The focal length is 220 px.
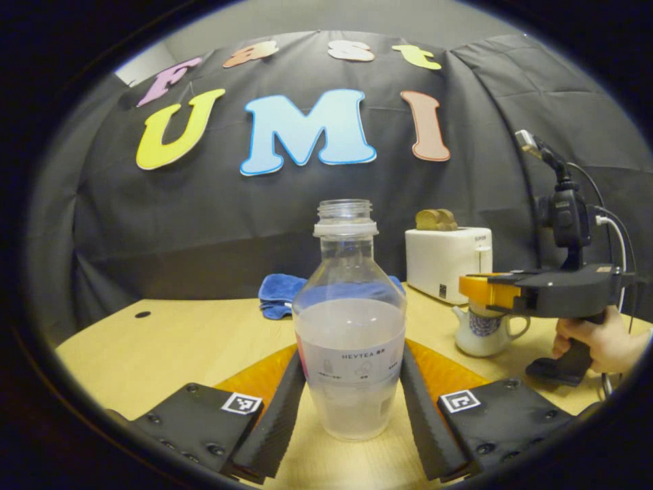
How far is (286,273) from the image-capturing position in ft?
1.78

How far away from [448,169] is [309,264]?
0.51m

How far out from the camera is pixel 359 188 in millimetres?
531

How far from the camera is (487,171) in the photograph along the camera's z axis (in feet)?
1.63

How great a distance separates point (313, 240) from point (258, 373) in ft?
1.50

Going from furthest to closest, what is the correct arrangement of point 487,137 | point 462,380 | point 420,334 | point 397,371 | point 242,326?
point 487,137 → point 242,326 → point 420,334 → point 397,371 → point 462,380

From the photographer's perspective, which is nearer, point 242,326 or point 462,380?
point 462,380

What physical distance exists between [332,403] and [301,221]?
1.555 feet

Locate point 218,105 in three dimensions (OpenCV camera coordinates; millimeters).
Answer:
(-364, -507, 496)

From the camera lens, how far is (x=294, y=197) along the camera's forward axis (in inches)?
20.65

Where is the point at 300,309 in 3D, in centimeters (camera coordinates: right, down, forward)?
(-1.2, 3.4, 9.5)

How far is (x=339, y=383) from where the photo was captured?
0.08 metres

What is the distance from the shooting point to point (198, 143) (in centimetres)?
50.2

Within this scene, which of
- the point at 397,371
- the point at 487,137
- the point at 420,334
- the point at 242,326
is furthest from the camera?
the point at 487,137

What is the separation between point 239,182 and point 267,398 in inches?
21.82

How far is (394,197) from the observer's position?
54.3 centimetres

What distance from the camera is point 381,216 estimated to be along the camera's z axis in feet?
1.78

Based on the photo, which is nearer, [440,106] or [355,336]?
[355,336]

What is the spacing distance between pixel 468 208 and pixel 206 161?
76.2 cm

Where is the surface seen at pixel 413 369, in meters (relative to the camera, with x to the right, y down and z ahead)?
(0.042, 0.071, 0.086)

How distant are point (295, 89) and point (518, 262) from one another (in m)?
0.92

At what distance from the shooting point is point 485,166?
0.50m

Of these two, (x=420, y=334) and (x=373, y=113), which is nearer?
(x=420, y=334)
